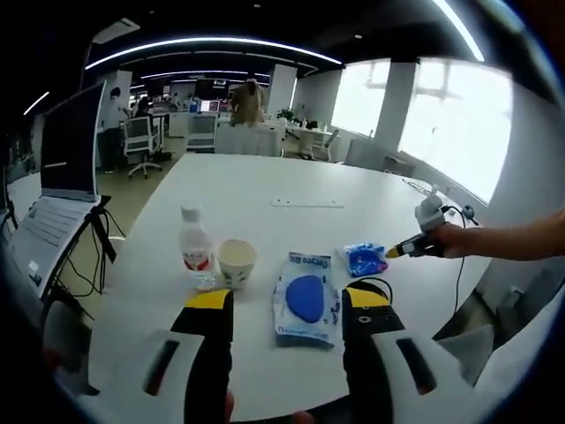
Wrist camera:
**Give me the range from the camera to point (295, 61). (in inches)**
The camera is 179.5 in from point (295, 61).

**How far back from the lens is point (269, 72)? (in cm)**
Depth: 536.2 cm.

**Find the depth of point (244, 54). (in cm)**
Looks like 413.2 cm.

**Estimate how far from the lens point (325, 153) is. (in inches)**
Roughly 124.3 in from the viewpoint.

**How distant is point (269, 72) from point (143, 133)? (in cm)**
About 533.3 cm.

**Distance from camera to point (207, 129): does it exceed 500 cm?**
no

